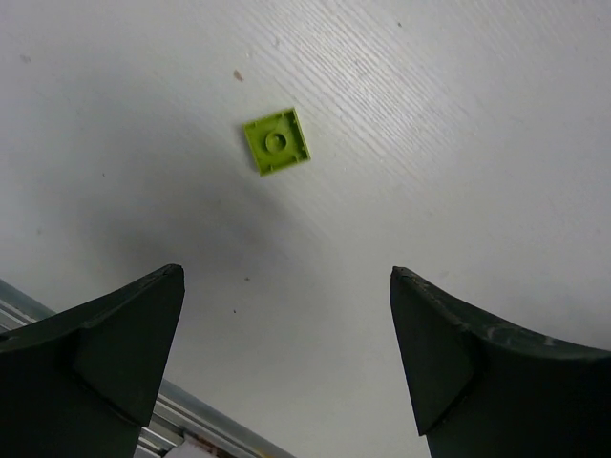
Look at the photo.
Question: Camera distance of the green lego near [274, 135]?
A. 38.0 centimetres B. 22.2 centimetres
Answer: B

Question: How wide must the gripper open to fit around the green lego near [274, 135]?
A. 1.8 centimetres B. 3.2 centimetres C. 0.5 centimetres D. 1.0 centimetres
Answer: B

